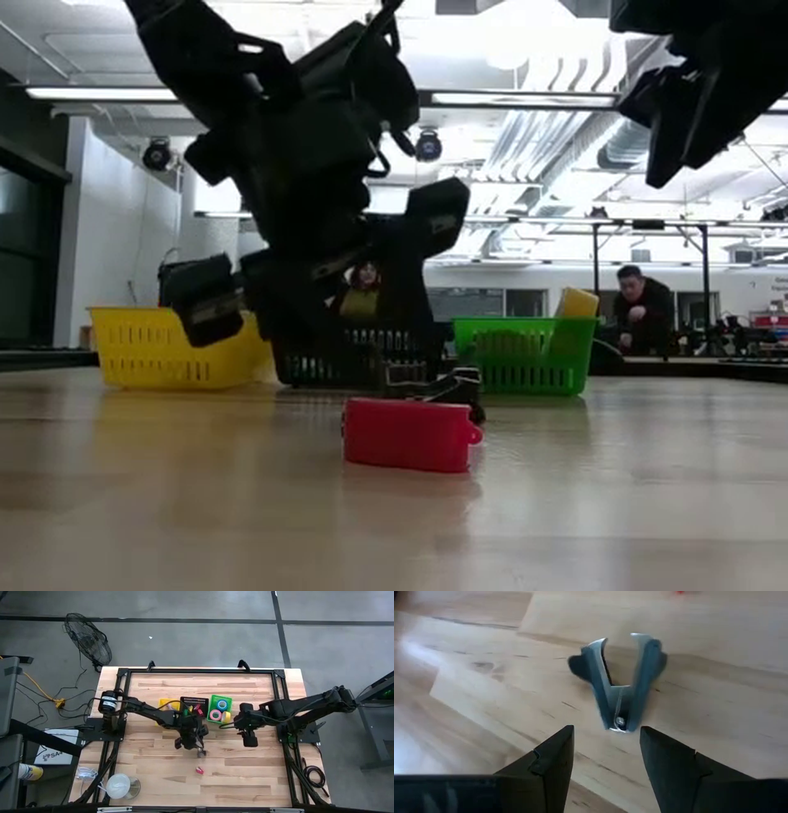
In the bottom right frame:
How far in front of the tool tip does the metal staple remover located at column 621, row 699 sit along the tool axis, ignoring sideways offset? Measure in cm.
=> 1.5
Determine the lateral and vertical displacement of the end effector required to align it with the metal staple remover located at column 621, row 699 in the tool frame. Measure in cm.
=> right by 0.7, up by 1.8
